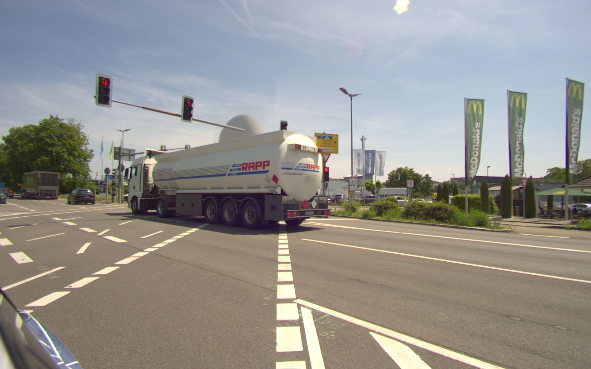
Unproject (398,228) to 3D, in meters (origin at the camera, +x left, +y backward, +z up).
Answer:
(-5.15, -14.71, -2.09)

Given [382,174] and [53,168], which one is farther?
[53,168]

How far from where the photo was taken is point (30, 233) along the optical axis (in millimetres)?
11181

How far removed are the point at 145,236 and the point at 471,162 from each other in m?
24.1

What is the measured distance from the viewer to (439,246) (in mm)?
8705

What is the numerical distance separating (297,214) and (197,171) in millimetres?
6306

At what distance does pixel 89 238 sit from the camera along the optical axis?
10020 mm

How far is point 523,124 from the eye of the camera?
22452 mm

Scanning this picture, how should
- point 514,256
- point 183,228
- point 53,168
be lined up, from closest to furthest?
point 514,256
point 183,228
point 53,168

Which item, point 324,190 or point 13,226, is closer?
point 324,190

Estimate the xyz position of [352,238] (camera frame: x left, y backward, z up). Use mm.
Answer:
(-2041, -10174, -1772)

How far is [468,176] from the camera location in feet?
80.1

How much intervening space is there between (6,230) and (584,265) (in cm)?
1835

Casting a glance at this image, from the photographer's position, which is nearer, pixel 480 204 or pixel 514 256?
pixel 514 256

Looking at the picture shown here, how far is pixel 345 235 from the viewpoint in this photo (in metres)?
10.9

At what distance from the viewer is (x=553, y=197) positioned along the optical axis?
30769 millimetres

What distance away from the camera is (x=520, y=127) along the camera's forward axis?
22.4 meters

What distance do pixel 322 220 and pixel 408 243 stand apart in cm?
271

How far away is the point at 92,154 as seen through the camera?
76527mm

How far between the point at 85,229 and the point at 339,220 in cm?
1032

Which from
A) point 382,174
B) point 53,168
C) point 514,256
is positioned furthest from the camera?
point 53,168

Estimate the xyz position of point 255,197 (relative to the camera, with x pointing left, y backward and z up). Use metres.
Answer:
(1.26, -10.99, -0.50)

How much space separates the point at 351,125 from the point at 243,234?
46.5 ft
